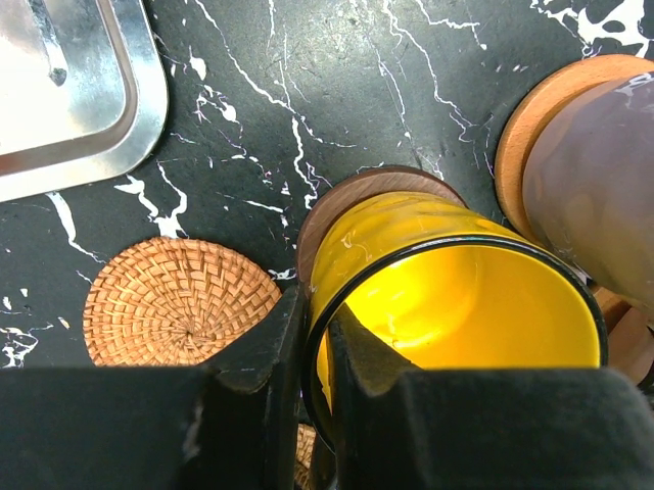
Q: If I pad the canvas so the metal tray at pixel x=85, y=94 ends up centred, which side needs no padding, right or left? Answer in JSON.
A: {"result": "right"}
Q: Suppose the gripper grabbed at its current spot and missed the yellow mug at pixel x=446, y=285; from the camera's view, was the miss to the right or left of the yellow mug at pixel x=446, y=285? Answer in JSON.
A: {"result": "left"}
Q: If you stood in front of the camera looking at it, would the yellow mug at pixel x=446, y=285 be on your right? Answer in JSON.
A: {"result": "no"}
